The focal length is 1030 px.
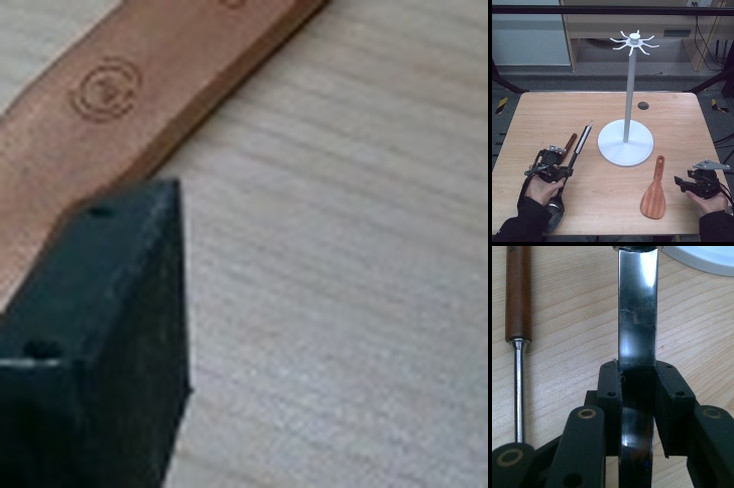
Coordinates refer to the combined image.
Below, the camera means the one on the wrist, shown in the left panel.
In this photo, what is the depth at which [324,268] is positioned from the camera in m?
0.154

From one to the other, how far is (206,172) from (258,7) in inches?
1.12

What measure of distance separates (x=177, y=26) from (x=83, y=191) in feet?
0.104

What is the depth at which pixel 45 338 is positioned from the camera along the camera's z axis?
0.074 meters

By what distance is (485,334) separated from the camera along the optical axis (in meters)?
0.145

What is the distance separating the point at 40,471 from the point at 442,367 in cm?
8.3

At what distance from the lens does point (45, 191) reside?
15.9cm

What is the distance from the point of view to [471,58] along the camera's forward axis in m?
0.165

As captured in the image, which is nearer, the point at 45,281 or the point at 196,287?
the point at 45,281

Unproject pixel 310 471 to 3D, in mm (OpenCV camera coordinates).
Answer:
(9, 31, 142)

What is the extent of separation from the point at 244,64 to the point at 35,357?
0.329 feet

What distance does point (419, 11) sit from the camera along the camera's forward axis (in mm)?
171

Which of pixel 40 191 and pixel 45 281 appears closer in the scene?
pixel 45 281

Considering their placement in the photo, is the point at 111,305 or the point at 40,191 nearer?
the point at 111,305

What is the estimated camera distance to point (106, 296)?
8.0 centimetres

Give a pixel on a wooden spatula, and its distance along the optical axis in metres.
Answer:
[125, 87], 0.164 metres

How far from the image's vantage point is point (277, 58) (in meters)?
0.171

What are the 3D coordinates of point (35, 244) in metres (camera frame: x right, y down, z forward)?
(-0.030, 0.000, 0.156)
